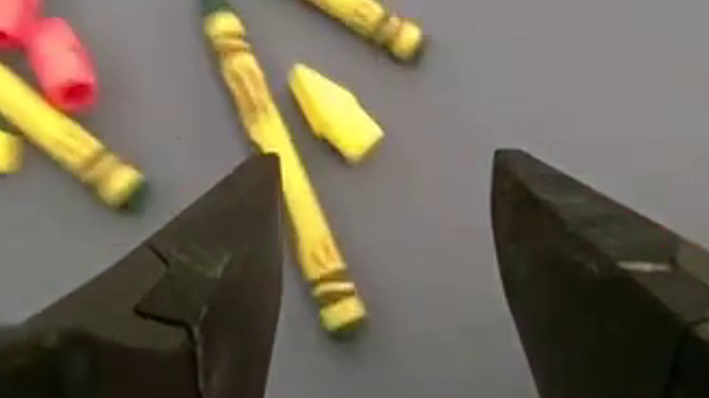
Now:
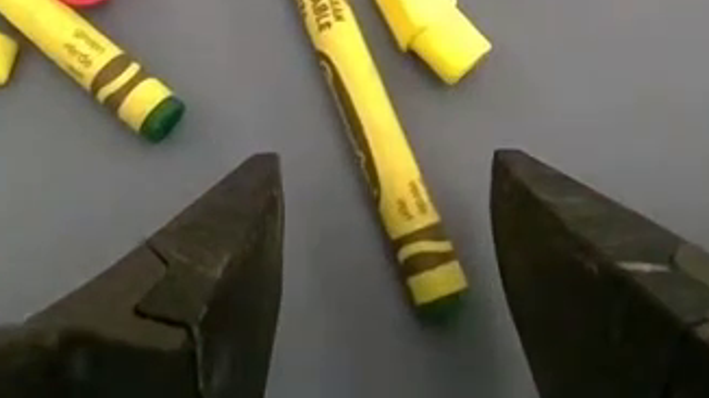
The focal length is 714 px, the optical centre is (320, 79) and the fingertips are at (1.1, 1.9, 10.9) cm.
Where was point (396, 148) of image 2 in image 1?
[311, 213]
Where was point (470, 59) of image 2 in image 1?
[368, 143]
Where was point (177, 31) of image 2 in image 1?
[144, 127]
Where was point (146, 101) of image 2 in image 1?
[119, 181]
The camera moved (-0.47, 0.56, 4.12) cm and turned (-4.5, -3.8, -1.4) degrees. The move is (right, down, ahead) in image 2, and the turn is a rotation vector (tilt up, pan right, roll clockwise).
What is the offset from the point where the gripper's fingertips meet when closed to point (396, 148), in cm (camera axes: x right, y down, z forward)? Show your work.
Same point in image 1: (311, 213)
Lens distortion: small
With the camera's turn undone = (311, 213) rotated by (4.5, 3.8, 1.4) degrees = (356, 156)
Parallax in x = 356 - 396 = -40 px
Pixels from centre = 356 - 320 = 36 px
Depth = (focal length × move right - pixels from centre × move ahead) / parallax = (714 × (-0.47) - 36 × 4.12) / (-40) = (-335.58 - 148.32) / (-40) = -483.9 / (-40) = 12.1 cm
Right of the camera = (x - centre x) × depth / focal length = (396 - 320) × 12.1 / 714 = 1.3 cm
Down from the camera = (y - centre y) × depth / focal length = (148 - 79) × 12.1 / 714 = 1.2 cm
Offset = (right, down, depth) - fingertips = (1.3, 1.2, 12.1) - (1.1, 1.9, 10.9) = (0.2, -0.7, 1.2) cm
Is that point where the fingertips would close? maybe
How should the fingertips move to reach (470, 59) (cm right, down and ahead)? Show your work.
Same point in image 1: (368, 143)
Lens distortion: small
With the camera's turn undone = (368, 143) rotated by (4.5, 3.8, 1.4) degrees = (415, 89)
Parallax in x = 415 - 470 = -55 px
Pixels from centre = 415 - 320 = 95 px
Depth = (focal length × move right - pixels from centre × move ahead) / parallax = (714 × (-0.47) - 95 × 4.12) / (-55) = (-335.58 - 391.4) / (-55) = -726.98 / (-55) = 13.2 cm
Right of the camera = (x - centre x) × depth / focal length = (470 - 320) × 13.2 / 714 = 2.8 cm
Down from the camera = (y - centre y) × depth / focal length = (59 - 79) × 13.2 / 714 = -0.4 cm
Offset = (right, down, depth) - fingertips = (2.8, -0.4, 13.2) - (1.1, 1.9, 10.9) = (1.7, -2.3, 2.3) cm
Is that point where the fingertips would close? no
